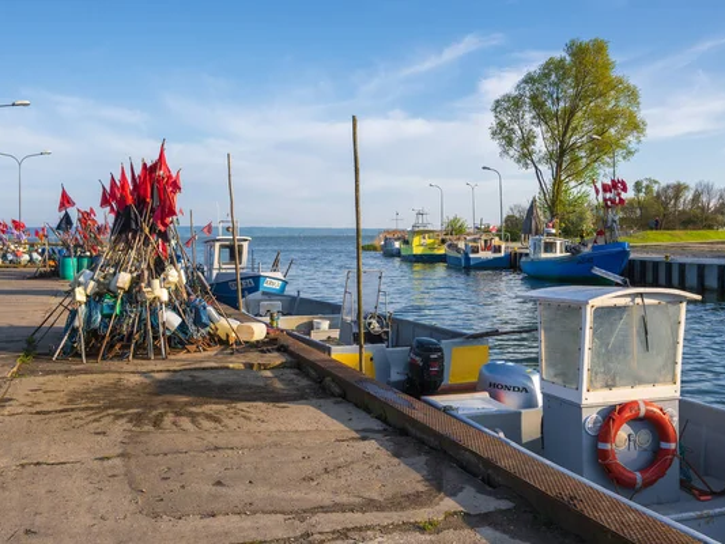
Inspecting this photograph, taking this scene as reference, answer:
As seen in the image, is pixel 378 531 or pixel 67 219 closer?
pixel 378 531

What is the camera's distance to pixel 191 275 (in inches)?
590

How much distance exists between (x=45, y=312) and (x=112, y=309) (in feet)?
23.2

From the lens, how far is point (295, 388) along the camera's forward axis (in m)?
9.28

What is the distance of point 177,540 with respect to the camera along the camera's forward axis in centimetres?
458

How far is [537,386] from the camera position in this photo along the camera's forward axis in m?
9.61

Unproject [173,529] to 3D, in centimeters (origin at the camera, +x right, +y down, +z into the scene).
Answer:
(-126, 172, 475)

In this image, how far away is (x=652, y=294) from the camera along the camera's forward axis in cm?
671

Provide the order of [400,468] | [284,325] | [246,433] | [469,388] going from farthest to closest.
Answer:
[284,325] > [469,388] > [246,433] > [400,468]

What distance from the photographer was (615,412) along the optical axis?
6.64m

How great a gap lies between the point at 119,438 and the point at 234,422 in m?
1.20

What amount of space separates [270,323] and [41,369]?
6.99 metres

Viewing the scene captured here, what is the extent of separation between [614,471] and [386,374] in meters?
5.20

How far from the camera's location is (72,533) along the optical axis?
467 centimetres

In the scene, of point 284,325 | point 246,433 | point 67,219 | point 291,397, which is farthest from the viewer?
point 67,219

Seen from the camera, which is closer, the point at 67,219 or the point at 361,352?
the point at 361,352

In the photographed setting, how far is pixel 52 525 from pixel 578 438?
455 centimetres

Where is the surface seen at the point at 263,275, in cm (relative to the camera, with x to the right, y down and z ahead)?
(-336, 12, 2402)

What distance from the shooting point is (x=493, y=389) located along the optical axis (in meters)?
9.77

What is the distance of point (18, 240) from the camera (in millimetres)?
51226

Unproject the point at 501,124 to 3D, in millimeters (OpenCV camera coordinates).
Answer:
(10771, -11454, 55272)

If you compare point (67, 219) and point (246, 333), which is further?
point (67, 219)

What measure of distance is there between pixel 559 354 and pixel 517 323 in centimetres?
2178
